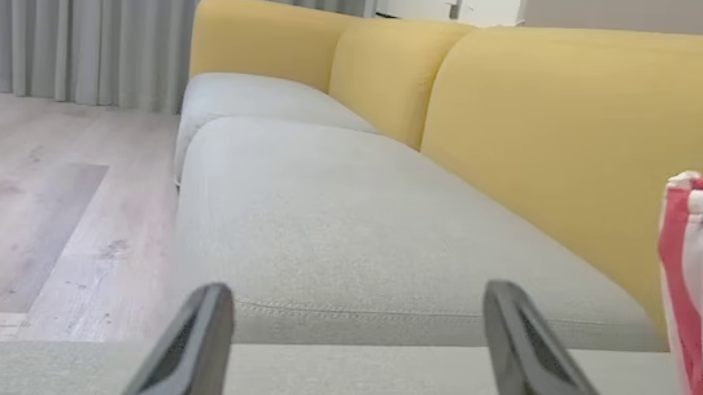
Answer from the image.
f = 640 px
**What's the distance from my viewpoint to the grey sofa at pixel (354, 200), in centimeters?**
91.0 centimeters

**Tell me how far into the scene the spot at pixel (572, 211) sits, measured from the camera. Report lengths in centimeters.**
102.0 centimeters

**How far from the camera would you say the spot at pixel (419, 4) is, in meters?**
2.797 meters

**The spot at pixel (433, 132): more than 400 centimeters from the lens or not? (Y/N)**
N

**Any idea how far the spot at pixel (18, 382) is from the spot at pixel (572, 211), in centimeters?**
86.6 centimeters

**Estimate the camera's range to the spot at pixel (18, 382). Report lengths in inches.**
13.9 inches

